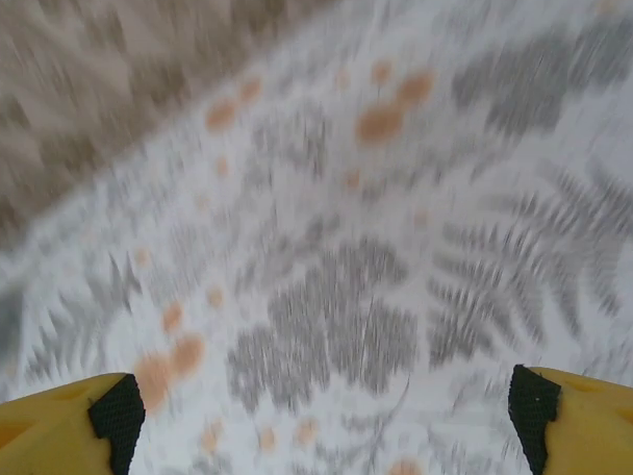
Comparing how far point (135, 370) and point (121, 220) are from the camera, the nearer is point (135, 370).
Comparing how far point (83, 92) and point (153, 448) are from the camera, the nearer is point (153, 448).
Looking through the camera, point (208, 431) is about 11.5 inches away.
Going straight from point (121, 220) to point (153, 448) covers 9.1 inches.
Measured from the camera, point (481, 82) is 12.0 inches away.
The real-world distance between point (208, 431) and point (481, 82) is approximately 12.9 inches.
